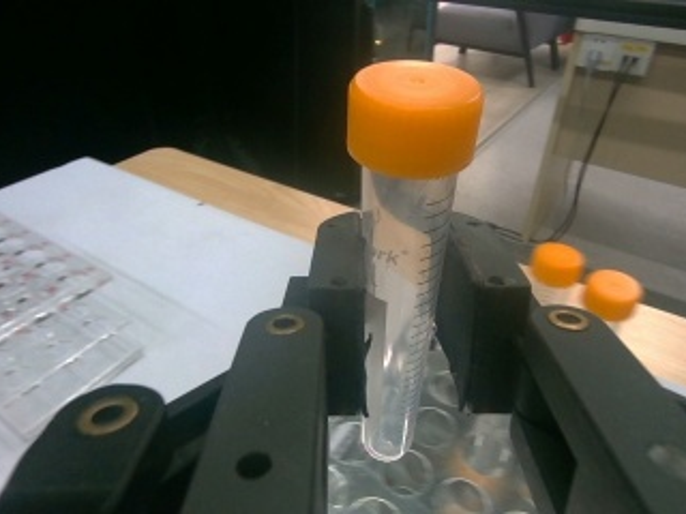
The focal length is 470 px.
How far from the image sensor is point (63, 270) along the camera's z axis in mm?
290

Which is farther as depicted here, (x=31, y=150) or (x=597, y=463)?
(x=31, y=150)

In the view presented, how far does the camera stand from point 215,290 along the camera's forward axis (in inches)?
14.96

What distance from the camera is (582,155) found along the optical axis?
132.8cm

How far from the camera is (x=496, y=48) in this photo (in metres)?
3.077

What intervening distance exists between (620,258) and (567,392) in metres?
1.738

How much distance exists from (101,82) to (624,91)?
139.4cm

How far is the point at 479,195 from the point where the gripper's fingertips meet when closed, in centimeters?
189.0

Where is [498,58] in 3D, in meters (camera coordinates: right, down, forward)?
(1.254, -1.599, 3.684)

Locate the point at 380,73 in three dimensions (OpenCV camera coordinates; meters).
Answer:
(0.006, -0.027, 0.068)

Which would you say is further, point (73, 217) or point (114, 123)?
point (114, 123)

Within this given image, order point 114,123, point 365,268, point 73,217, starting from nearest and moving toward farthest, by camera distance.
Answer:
point 365,268 → point 73,217 → point 114,123

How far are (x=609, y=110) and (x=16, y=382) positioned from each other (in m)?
1.402

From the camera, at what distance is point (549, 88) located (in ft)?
10.104

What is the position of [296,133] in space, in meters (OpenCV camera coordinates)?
(-0.139, -0.378, 1.437)

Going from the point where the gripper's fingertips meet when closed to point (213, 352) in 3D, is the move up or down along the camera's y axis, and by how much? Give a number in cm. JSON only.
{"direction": "down", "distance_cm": 6.0}

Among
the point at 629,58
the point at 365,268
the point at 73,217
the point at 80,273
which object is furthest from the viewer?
the point at 629,58

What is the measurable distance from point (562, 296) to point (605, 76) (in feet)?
4.167

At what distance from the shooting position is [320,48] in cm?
133.0

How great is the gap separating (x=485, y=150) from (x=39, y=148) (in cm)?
181.7

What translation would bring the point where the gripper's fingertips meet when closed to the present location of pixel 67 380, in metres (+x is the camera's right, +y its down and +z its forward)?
(-0.189, 0.072, 0.192)

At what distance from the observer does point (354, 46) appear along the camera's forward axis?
55.09 inches

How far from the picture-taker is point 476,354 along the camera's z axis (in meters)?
0.077

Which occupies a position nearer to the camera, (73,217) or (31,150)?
(73,217)

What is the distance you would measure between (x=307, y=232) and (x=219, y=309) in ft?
0.482

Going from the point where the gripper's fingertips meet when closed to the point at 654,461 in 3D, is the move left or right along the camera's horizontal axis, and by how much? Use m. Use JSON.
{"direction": "right", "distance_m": 0.018}

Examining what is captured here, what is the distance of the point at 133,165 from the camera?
603 mm
